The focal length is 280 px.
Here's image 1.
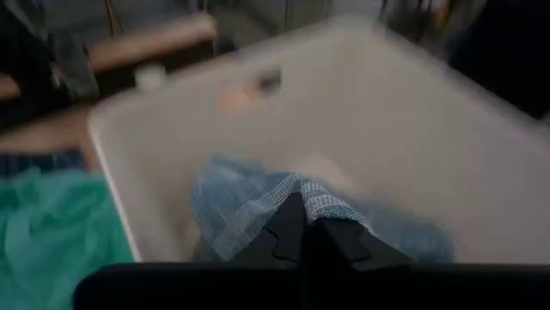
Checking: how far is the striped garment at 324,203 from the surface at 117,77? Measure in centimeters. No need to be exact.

61 cm

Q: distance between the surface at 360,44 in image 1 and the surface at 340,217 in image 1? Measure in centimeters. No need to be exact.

29 cm

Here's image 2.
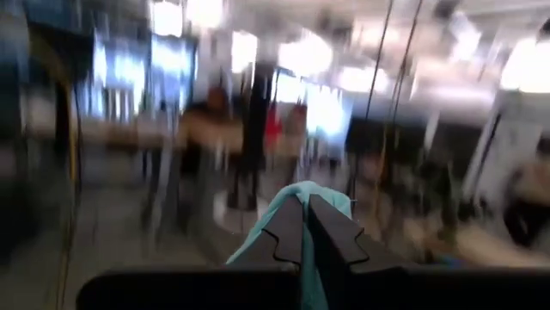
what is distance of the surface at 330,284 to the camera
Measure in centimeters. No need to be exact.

7 cm

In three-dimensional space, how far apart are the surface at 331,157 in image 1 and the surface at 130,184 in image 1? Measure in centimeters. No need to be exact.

31 cm

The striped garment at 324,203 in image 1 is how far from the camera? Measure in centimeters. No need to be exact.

9 cm

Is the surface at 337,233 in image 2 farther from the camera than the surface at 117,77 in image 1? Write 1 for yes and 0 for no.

0

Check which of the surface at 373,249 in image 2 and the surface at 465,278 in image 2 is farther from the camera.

The surface at 373,249 in image 2

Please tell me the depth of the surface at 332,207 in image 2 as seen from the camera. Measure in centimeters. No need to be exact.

9 cm

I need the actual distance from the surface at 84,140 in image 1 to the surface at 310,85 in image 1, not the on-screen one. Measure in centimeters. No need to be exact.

41 cm

